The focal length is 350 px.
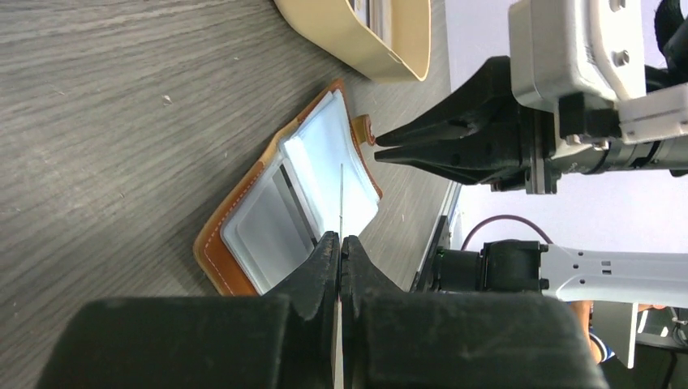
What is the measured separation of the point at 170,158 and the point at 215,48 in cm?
5.4

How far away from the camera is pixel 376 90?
32.0cm

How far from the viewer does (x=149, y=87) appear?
0.410 ft

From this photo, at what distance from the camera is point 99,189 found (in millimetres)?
111

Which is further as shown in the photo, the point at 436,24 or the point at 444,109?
the point at 436,24

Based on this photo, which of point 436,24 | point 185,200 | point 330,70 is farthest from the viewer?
point 436,24

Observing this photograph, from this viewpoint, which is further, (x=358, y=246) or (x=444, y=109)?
(x=444, y=109)

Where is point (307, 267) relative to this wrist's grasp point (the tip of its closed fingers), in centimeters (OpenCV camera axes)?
(-0.8, 0.2, -4.9)

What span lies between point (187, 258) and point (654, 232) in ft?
2.744

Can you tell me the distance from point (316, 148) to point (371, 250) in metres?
0.141

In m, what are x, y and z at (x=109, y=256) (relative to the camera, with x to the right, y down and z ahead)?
(-0.077, 0.020, 0.114)

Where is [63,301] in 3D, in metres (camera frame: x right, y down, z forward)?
(-0.083, 0.031, 0.103)

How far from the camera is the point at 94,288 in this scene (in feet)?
0.362

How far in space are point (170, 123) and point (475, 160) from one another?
0.505ft

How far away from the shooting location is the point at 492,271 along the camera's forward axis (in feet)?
1.501

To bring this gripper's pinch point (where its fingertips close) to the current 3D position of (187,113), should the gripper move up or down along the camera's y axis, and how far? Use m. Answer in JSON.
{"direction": "up", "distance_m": 0.051}

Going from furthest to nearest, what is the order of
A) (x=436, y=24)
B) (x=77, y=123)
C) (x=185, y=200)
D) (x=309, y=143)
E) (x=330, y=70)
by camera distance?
(x=436, y=24)
(x=330, y=70)
(x=309, y=143)
(x=185, y=200)
(x=77, y=123)

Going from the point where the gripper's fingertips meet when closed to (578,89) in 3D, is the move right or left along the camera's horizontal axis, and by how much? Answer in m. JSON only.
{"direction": "right", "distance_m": 0.081}

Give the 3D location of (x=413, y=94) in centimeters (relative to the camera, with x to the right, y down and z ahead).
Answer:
(8.5, -12.5, 42.8)

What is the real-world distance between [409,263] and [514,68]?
1.062ft

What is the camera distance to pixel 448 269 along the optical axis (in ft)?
1.624

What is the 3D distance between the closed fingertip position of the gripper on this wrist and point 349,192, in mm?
104

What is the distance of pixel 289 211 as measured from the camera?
195 mm

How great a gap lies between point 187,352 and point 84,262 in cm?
10.2

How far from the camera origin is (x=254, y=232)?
0.170 m

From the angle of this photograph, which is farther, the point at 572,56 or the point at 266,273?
the point at 266,273

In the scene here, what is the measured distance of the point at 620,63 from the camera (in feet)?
0.388
